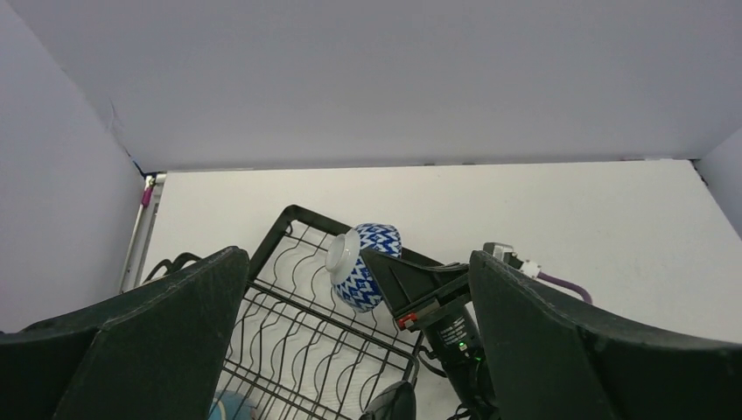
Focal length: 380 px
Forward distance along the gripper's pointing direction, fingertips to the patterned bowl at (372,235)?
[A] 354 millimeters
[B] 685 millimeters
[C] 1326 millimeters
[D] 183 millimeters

D

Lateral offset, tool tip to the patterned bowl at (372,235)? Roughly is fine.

7 millimeters right.

